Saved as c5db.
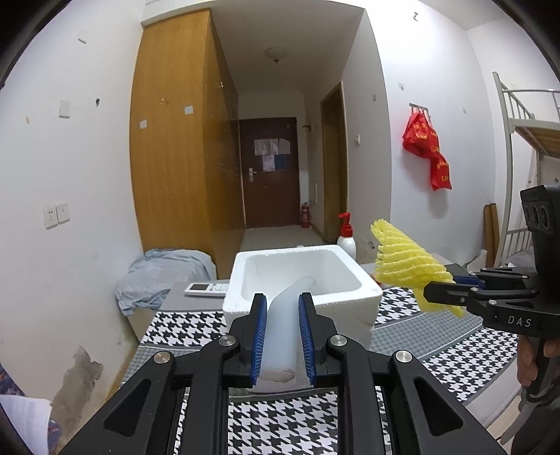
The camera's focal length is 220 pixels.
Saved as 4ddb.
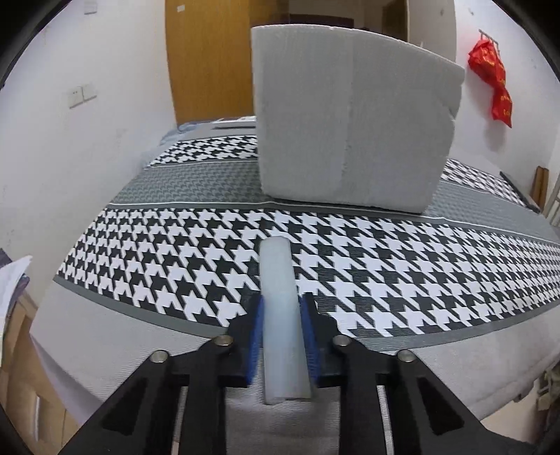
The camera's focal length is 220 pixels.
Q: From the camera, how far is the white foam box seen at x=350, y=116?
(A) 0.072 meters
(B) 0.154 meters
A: (B)
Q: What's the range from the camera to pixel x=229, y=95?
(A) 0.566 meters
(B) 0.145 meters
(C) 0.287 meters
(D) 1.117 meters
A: (D)
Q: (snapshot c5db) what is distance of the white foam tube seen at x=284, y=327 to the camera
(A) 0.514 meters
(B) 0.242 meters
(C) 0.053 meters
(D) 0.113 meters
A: (D)
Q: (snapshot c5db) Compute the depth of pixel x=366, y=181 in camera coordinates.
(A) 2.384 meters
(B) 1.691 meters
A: (B)
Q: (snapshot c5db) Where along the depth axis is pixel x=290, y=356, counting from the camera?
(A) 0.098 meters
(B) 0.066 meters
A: (A)
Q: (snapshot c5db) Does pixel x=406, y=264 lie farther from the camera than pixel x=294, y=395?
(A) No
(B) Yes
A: (A)
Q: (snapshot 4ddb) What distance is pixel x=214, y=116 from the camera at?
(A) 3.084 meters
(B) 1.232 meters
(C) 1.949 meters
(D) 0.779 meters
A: (B)
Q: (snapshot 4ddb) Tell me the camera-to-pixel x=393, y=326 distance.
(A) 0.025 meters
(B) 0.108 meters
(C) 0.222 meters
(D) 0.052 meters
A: (B)
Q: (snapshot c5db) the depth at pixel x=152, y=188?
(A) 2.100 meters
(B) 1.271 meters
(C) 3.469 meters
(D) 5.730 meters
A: (B)
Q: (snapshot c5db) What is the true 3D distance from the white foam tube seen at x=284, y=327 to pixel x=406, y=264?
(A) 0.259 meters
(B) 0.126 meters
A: (B)
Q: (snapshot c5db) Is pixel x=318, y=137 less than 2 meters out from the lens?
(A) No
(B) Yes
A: (A)
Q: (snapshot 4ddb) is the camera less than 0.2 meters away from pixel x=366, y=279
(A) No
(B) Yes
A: (B)
